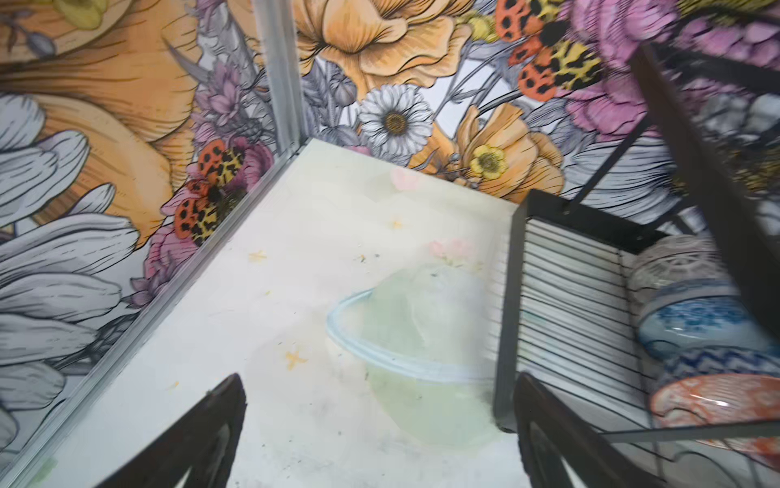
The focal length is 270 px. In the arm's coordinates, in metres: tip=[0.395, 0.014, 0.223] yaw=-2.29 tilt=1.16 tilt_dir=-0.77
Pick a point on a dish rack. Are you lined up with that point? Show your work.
Dish rack: at (578, 399)
Where the gripper would land if it went straight down: (356, 446)
Offset right in the picture ≈ 0.233 m
Offset up in the picture ≈ 0.035 m
Picture right, in the arm's axes = (cos(yaw), sin(yaw)) = (cos(-2.29), sin(-2.29)) = (-0.659, -0.752)
Picture up, in the arm's axes = (-sin(yaw), cos(yaw)) = (0.752, -0.659)
Move = offset right · picture right + offset up · picture up = 0.233 · (-0.659, -0.752) + 0.035 · (0.752, -0.659) = (-0.127, -0.198) m
New position = tip + move = (0.395, 0.014) + (-0.127, -0.198) = (0.268, -0.184) m
Length of the move = √((-0.127)² + (-0.198)²) = 0.235 m
Lined up (within 0.02 m)? 0.235 ≥ 0.02, so no
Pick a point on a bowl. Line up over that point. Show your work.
Bowl: at (681, 258)
Where the gripper would land if it went straight down: (356, 446)
Offset right in the picture ≈ 0.343 m
Offset up in the picture ≈ 0.145 m
Picture right, in the arm's axes = (cos(yaw), sin(yaw)) = (cos(-2.29), sin(-2.29)) = (-0.659, -0.752)
Picture up, in the arm's axes = (-sin(yaw), cos(yaw)) = (0.752, -0.659)
Move = offset right · picture right + offset up · picture up = 0.343 · (-0.659, -0.752) + 0.145 · (0.752, -0.659) = (-0.117, -0.353) m
New position = tip + move = (0.395, 0.014) + (-0.117, -0.353) = (0.278, -0.339) m
Length of the move = √((-0.117)² + (-0.353)²) = 0.372 m
Lined up before moving (within 0.02 m)? 0.372 ≥ 0.02, so no
